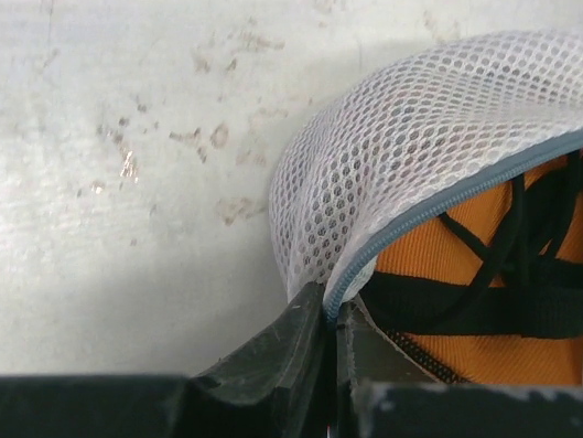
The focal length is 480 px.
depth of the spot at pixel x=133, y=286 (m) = 0.195
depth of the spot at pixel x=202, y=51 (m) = 0.212
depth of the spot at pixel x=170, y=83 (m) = 0.206
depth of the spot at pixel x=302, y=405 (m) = 0.081
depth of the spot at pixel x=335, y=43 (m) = 0.234
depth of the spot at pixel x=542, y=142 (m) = 0.114
